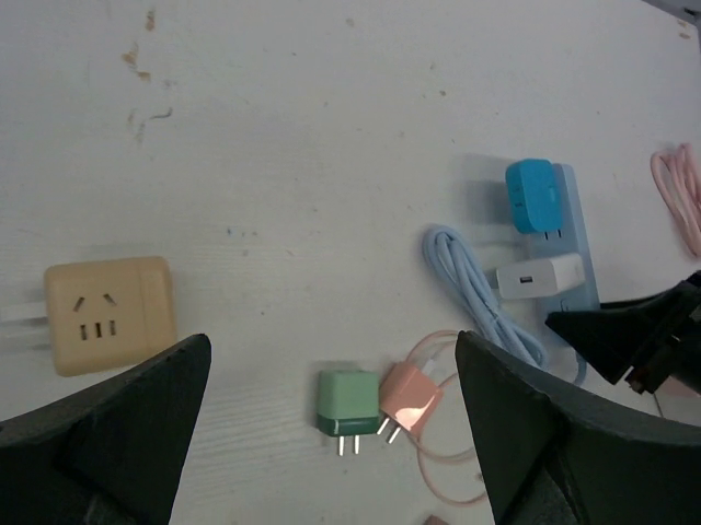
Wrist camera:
Question: Give the horizontal offset in the image from the fingertips to the tan cube adapter.
Answer: Something like 117 millimeters to the left.

Question: Robot, how far are your fingertips from the plug seen at [348, 399]?
Answer: roughly 176 millimeters

Question: Guess how far the tan cube adapter is from the lens.
Answer: The camera is 216 millimeters from the tan cube adapter.

